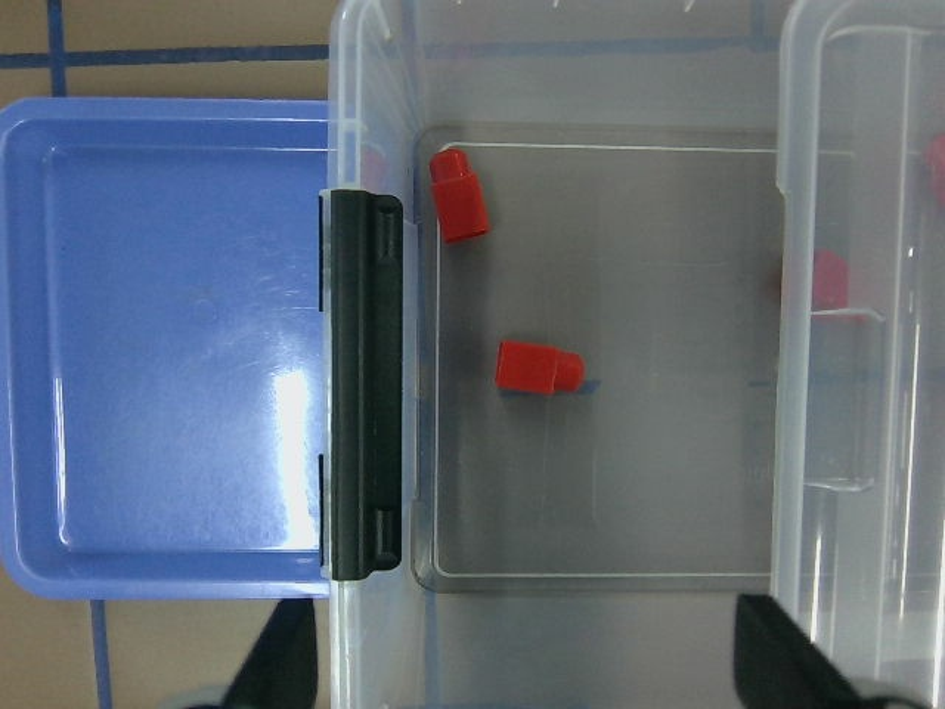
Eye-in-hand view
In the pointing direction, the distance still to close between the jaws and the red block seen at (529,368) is 11.4 in.
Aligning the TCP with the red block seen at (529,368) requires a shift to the right.
